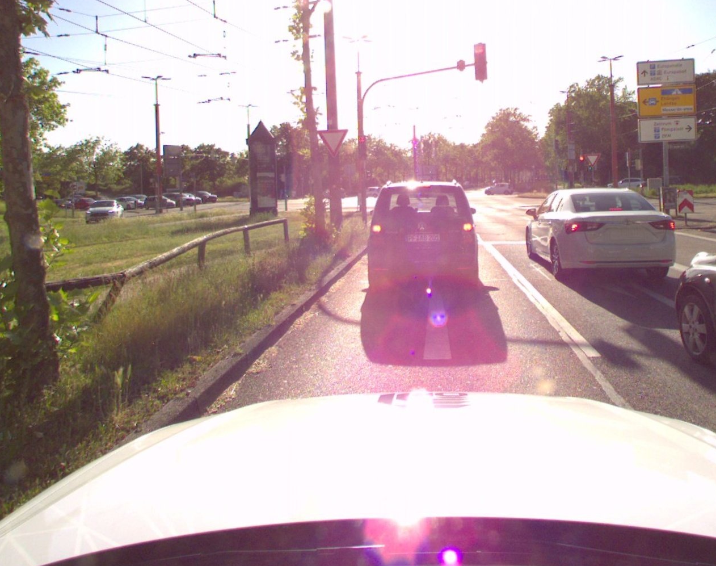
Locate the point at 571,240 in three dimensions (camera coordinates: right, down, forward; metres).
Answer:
(3.24, -0.61, 8.07)

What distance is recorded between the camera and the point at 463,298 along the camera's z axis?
7575mm

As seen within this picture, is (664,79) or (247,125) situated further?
(247,125)

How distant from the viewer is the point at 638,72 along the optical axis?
2005 cm

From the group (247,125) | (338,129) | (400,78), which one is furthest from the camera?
(247,125)

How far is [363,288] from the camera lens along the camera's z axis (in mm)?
8554

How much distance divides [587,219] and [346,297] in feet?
12.3

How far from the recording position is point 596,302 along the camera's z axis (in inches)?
276

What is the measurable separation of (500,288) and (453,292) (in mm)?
776

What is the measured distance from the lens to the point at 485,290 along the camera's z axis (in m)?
8.00

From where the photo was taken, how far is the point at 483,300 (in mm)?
7433

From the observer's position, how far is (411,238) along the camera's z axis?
26.8 feet

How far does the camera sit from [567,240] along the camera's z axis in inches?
322

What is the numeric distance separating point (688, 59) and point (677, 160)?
5458cm

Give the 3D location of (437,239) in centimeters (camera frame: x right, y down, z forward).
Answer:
(120, -63, 809)

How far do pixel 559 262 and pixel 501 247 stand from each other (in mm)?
4713

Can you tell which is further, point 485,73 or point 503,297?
point 485,73

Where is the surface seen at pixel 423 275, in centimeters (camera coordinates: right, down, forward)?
(104, -13, 849)

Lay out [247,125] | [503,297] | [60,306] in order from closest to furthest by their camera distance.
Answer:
[60,306], [503,297], [247,125]

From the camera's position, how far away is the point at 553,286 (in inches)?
320

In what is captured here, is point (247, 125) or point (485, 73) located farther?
point (247, 125)

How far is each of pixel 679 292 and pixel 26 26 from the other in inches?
224

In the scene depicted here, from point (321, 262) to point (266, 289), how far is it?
2663mm
